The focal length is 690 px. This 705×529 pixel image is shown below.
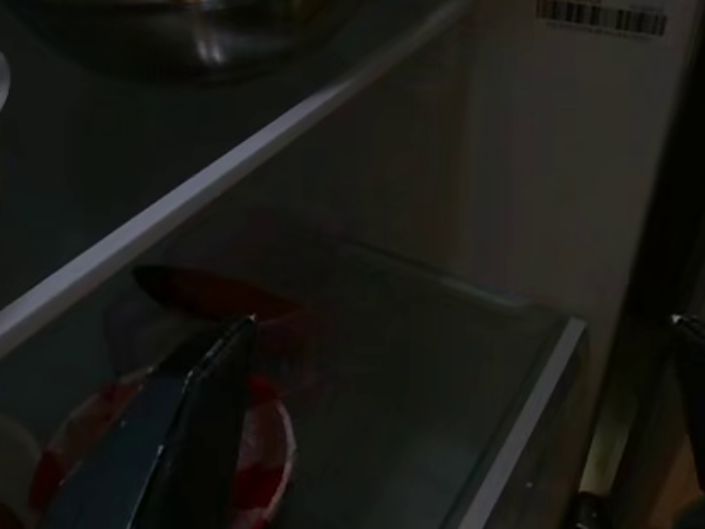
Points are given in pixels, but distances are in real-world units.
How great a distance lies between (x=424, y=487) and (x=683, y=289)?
218mm

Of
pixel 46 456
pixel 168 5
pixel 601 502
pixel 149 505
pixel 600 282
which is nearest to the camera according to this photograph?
pixel 149 505

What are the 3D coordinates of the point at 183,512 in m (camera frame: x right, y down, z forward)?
(-0.018, 0.027, 0.077)

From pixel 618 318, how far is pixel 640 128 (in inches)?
6.17

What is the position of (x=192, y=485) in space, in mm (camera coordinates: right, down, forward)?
(-18, 25, 79)

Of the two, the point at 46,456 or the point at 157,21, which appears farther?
the point at 46,456

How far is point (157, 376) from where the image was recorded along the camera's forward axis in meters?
0.085

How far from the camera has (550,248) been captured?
0.468 meters

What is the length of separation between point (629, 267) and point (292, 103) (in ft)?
0.899

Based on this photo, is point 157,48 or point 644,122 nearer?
point 157,48

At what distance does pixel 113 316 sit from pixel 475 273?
0.254 meters

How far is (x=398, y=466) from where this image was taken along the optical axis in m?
0.457

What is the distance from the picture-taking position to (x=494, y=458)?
1.332 ft

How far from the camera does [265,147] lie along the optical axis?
0.837 ft

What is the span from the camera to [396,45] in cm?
33.0

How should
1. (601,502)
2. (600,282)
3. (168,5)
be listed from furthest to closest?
(601,502)
(600,282)
(168,5)

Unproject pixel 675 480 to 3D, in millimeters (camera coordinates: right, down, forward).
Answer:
(281, 188, 573)

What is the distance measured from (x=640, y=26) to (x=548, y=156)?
0.323 feet

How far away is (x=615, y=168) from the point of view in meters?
0.409

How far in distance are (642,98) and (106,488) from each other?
1.236ft

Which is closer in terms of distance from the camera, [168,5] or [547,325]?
[168,5]

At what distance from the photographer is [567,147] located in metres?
0.414

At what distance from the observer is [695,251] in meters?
0.422
